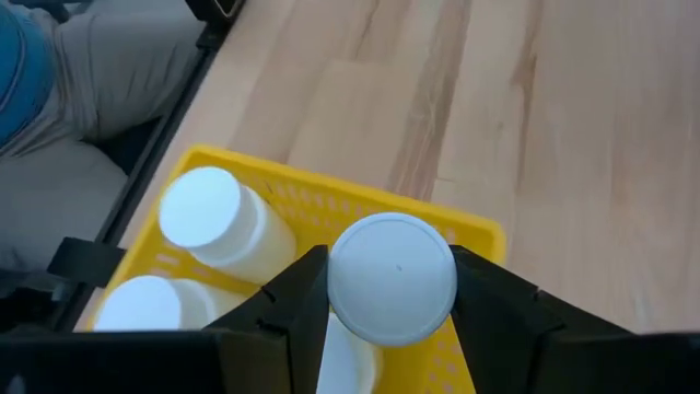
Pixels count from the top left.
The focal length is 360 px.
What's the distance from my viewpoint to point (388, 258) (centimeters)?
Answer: 9 cm
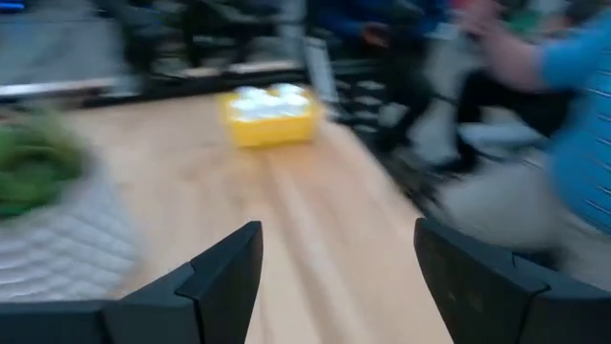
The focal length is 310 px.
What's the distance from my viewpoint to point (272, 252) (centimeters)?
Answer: 37 cm
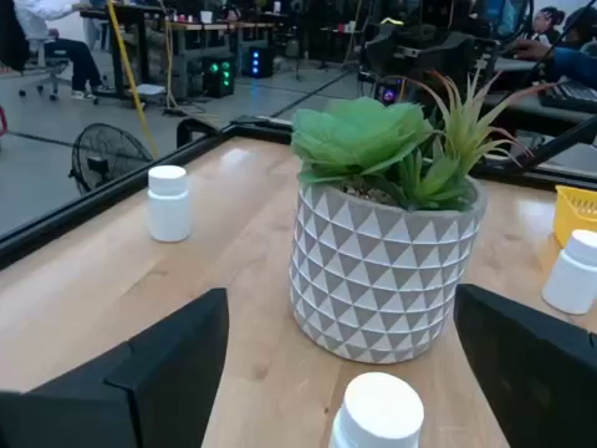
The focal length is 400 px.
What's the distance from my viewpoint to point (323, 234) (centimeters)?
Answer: 26 cm
